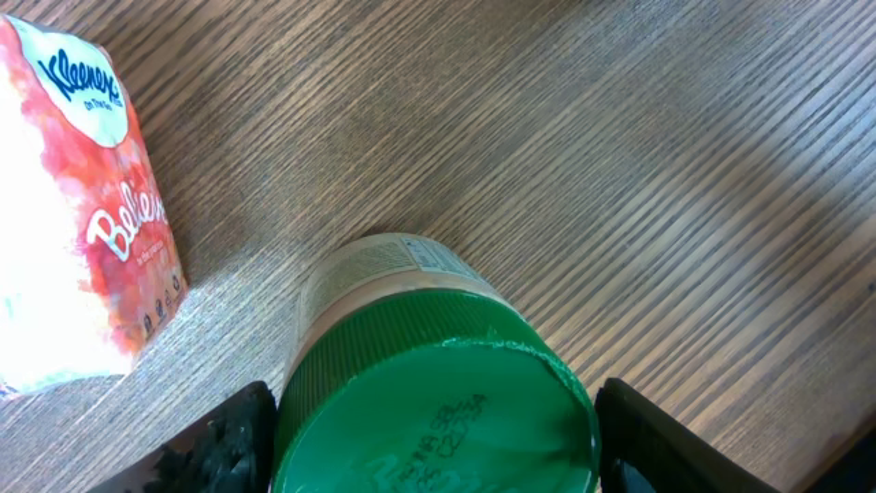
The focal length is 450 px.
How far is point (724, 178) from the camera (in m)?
0.184
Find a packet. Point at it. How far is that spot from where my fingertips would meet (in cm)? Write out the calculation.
Where the fingertips would meet: at (434, 404), depth: about 9.5 cm
Packet: at (92, 281), depth: about 9.0 cm
Forward = object depth - fingertip depth = 9.0 - 9.5 = -0.5 cm
Right of the fingertips: about -7.0 cm
Down from the fingertips: about -2.7 cm
Straight-line distance = sqrt(forward^2 + right^2 + down^2) = sqrt((-0.5)^2 + (-7.0)^2 + (-2.7)^2) = 7.5 cm
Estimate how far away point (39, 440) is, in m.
0.145
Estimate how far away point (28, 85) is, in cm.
8.1
